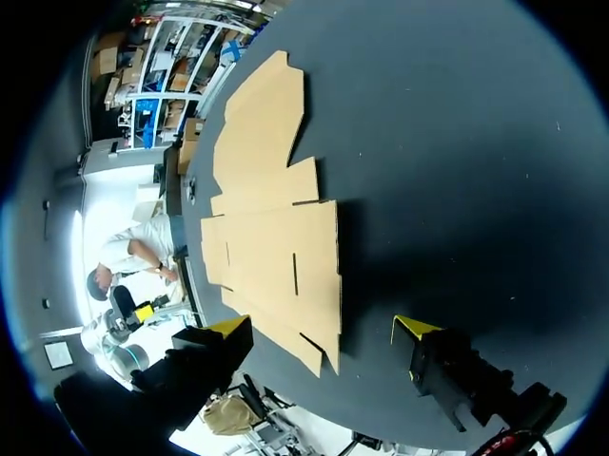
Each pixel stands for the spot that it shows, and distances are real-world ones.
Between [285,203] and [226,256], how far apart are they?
0.200 meters

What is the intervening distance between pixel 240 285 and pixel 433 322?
0.940 feet

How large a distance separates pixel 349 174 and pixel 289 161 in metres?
0.076

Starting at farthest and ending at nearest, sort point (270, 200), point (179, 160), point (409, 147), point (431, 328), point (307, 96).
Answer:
point (179, 160) → point (270, 200) → point (307, 96) → point (409, 147) → point (431, 328)

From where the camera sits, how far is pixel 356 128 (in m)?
0.132

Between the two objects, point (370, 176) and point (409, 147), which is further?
point (370, 176)

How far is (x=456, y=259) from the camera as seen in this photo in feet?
0.320

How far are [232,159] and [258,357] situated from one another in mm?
354

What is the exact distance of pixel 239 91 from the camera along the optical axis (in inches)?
10.24

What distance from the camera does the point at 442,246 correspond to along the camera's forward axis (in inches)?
4.05

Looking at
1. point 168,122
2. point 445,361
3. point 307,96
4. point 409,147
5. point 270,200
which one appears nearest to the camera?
point 445,361

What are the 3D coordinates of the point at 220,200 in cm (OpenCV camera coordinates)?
(-18.3, -7.9, 33.0)

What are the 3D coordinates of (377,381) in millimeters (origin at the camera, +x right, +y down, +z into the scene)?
(52, 125, 145)

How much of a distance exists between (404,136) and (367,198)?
51 mm

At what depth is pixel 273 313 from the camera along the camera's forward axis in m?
0.243

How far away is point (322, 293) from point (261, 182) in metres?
0.146

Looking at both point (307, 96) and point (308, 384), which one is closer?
point (307, 96)

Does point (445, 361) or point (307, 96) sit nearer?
point (445, 361)

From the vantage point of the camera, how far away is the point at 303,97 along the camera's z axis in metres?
0.159

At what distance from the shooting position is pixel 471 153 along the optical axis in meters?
0.081

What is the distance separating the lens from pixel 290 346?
22.8 cm

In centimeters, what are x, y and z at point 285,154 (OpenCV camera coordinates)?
(-3.4, -9.0, 18.6)

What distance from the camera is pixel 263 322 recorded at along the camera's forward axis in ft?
0.890
